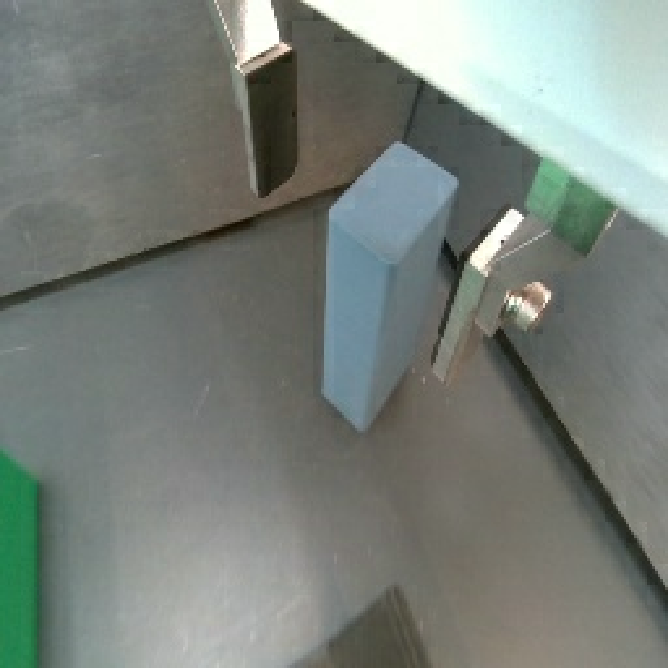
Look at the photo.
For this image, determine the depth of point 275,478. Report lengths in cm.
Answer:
21.3 cm
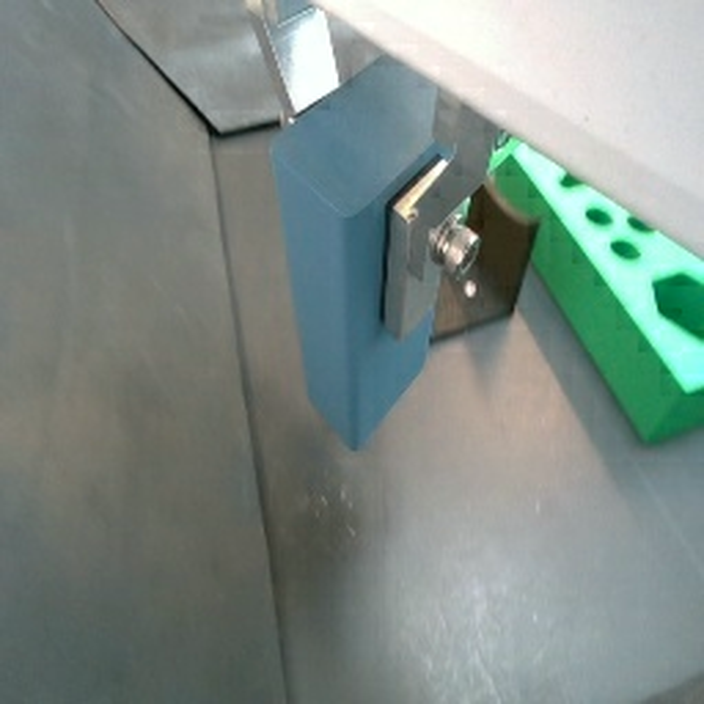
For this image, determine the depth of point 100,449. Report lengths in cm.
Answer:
21.7 cm
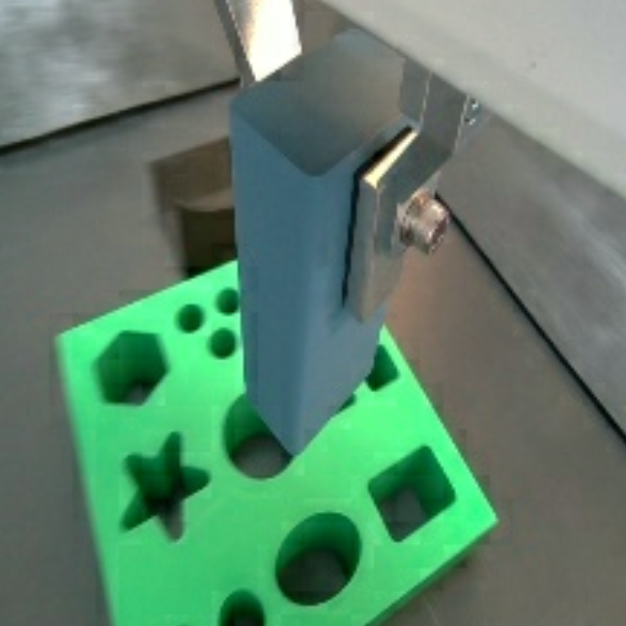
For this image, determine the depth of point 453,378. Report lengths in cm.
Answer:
40.6 cm
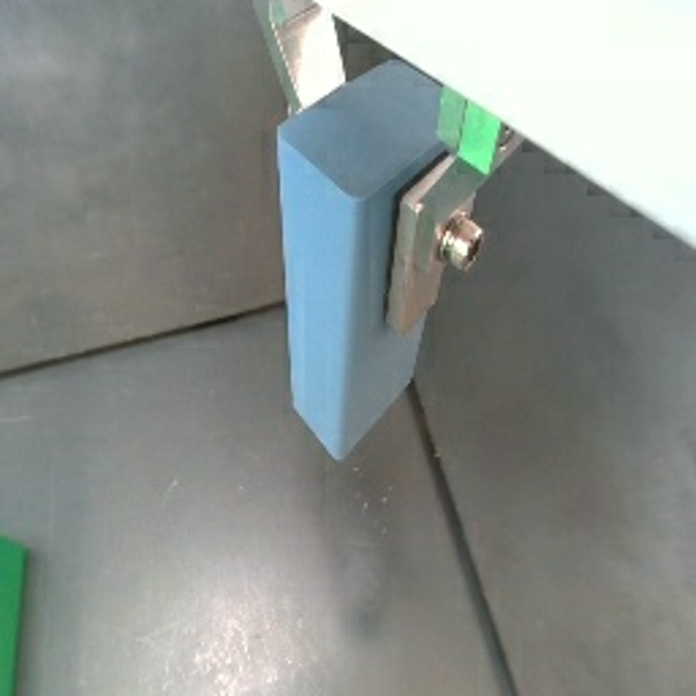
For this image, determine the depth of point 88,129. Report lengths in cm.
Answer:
28.1 cm
